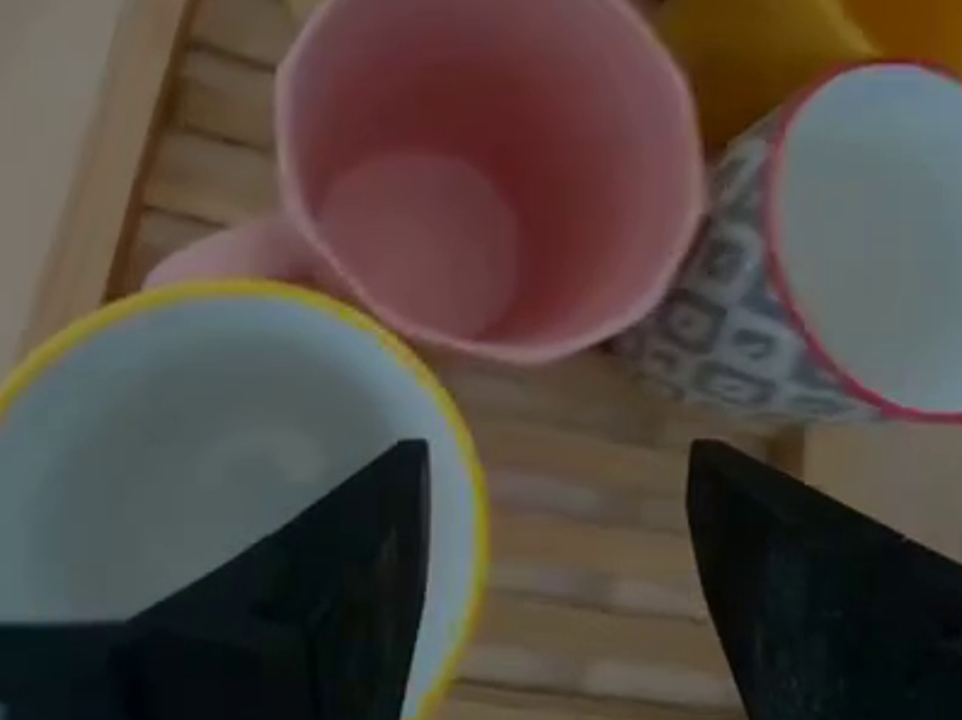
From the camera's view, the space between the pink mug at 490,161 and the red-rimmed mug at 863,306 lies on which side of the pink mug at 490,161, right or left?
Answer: Right.
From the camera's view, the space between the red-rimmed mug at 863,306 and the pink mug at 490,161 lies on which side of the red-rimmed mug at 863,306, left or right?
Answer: Left.
